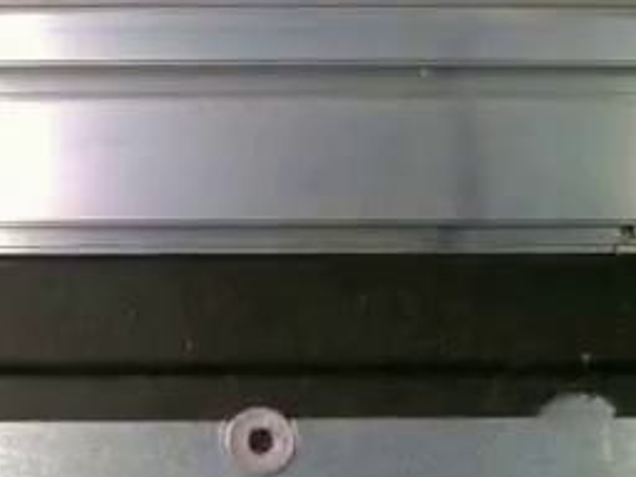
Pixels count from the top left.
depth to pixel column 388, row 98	9.8 inches
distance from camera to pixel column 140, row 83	9.7 inches
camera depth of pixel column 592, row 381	2.8 inches
